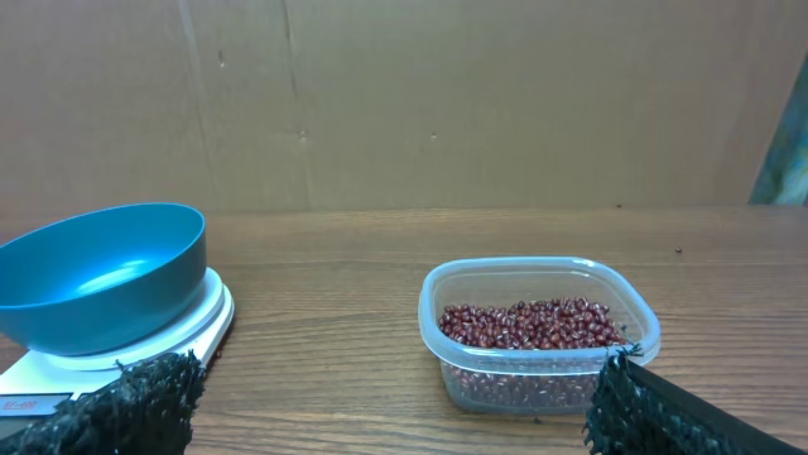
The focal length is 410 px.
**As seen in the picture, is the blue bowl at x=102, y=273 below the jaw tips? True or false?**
false

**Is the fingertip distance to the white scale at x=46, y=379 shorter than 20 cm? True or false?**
false

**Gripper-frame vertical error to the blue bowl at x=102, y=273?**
down by 13.7 cm

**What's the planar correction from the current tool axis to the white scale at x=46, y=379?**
left by 27.3 cm, down by 16.6 cm

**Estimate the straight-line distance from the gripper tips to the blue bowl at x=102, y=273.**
approx. 42.1 cm

